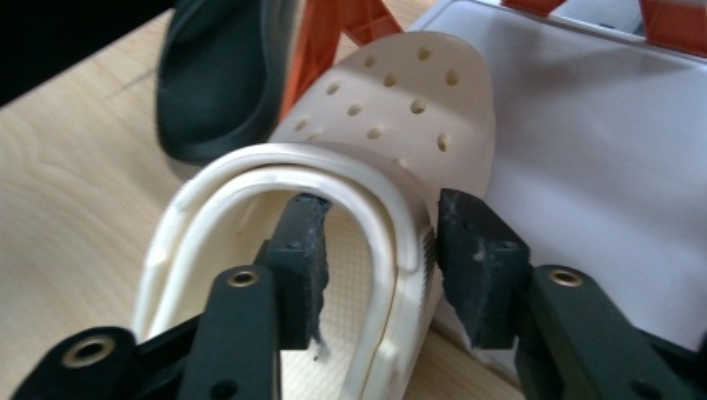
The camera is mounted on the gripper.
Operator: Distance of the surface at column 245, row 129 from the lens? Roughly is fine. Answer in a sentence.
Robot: The distance from the camera to the surface at column 245, row 129 is 23 centimetres.
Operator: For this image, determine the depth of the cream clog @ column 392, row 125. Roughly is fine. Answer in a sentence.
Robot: In this image, the depth of the cream clog @ column 392, row 125 is roughly 14 centimetres.
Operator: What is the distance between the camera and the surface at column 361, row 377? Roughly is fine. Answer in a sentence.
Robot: The surface at column 361, row 377 is at a depth of 11 centimetres.
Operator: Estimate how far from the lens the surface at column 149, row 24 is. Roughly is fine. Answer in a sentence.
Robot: Seen from the camera, the surface at column 149, row 24 lies at a depth of 36 centimetres.
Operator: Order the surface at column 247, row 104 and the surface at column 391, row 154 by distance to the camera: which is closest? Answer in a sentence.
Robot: In this photo, of the surface at column 247, row 104 and the surface at column 391, row 154, the one closer to the camera is the surface at column 391, row 154.
